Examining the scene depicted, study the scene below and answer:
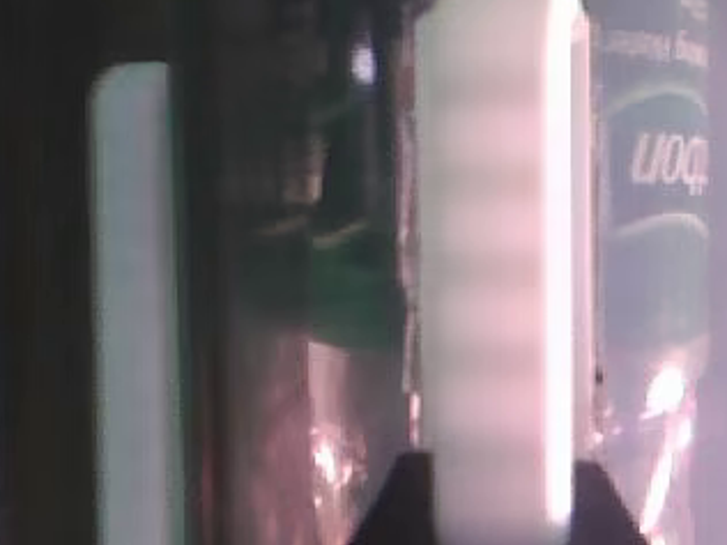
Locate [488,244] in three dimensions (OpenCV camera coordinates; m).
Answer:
(0.011, -0.002, 0.097)

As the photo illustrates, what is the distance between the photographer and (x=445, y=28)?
0.319 feet

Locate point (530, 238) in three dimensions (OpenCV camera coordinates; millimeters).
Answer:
(14, -3, 96)

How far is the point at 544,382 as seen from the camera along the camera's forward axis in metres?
0.096

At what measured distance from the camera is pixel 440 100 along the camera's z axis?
9.7 cm

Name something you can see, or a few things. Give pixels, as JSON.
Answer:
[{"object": "water bottle", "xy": [647, 159]}]

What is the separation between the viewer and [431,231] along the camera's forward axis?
0.098 m

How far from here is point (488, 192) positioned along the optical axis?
3.80 inches

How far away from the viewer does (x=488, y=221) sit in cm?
9.7

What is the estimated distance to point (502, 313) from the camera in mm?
96

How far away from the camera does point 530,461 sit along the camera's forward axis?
0.096 metres
